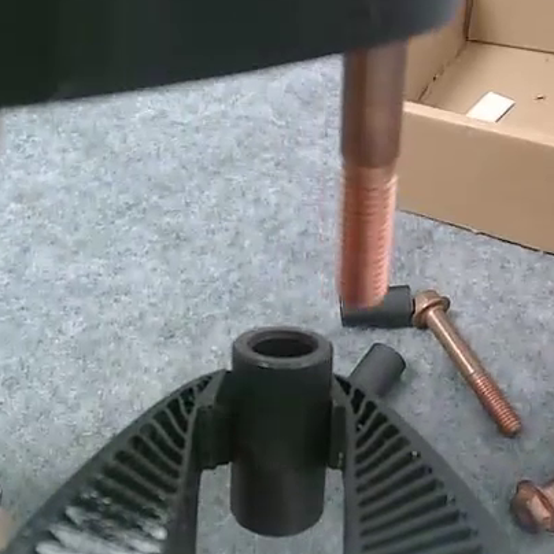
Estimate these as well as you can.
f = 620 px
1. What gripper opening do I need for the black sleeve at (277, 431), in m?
About 0.022 m.
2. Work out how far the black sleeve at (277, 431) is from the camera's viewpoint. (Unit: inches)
About 4.4 in from the camera.
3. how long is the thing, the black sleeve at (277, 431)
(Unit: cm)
Looks like 4.2 cm.
